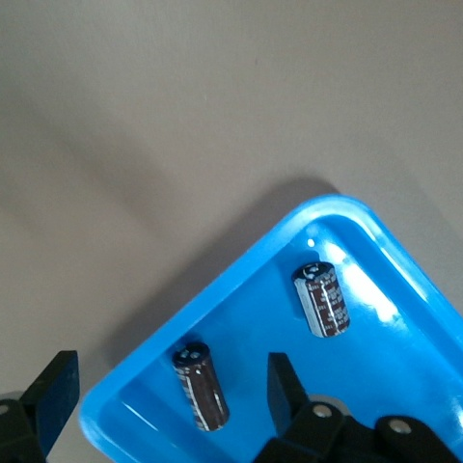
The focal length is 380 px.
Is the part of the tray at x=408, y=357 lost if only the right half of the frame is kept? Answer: No.
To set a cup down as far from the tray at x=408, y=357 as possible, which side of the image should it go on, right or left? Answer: Left.
